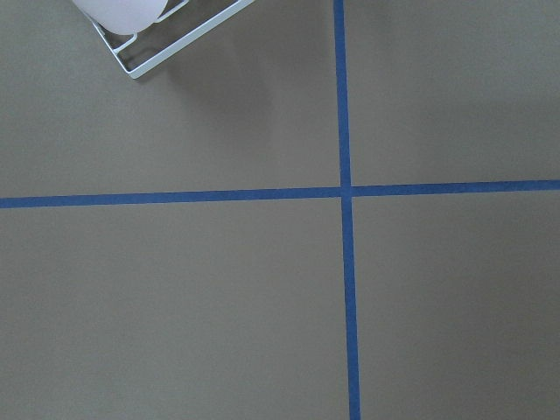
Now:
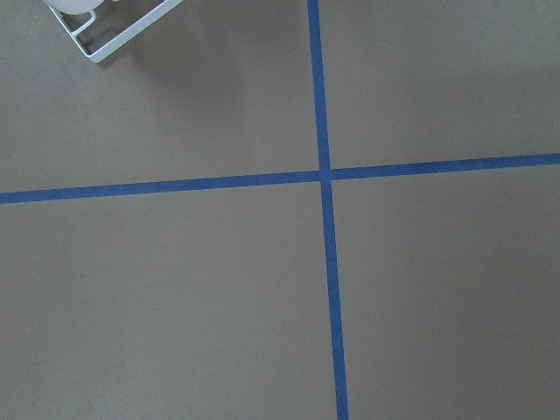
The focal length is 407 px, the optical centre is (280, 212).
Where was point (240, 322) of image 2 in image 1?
[259, 329]
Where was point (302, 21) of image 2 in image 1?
[328, 47]
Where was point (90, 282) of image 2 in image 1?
[118, 284]
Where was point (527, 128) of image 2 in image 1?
[537, 154]
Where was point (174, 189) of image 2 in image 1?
[202, 199]
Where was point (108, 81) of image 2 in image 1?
[145, 96]
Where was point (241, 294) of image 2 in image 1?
[261, 302]
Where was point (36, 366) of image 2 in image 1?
[61, 363]
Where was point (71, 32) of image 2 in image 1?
[112, 49]
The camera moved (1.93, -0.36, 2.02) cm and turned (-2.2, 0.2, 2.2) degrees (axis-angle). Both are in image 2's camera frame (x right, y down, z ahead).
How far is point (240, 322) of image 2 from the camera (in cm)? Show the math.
Same point in image 1: (259, 329)
Lens distortion: small
With the camera's turn undone = (259, 329) rotated by (2.2, -0.2, -2.2) degrees = (262, 313)
Shift in x = 262 − 240 = 22 px
Pixels from centre = 262 − 280 = -18 px
Depth = (focal length × move right − pixels from centre × move ahead) / shift = (407 × 1.93 − (-18) × 2.02) / 22 = (785.51 − (-36.36)) / 22 = 821.87 / 22 = 37.4 cm
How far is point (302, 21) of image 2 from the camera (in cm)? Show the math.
Same point in image 1: (328, 47)
Lens distortion: small
With the camera's turn undone = (328, 47) rotated by (2.2, -0.2, -2.2) degrees = (321, 27)
Shift in x = 321 − 302 = 19 px
Pixels from centre = 321 − 280 = 41 px
Depth = (focal length × move right − pixels from centre × move ahead) / shift = (407 × 1.93 − 41 × 2.02) / 19 = (785.51 − 82.82) / 19 = 702.69 / 19 = 37.0 cm
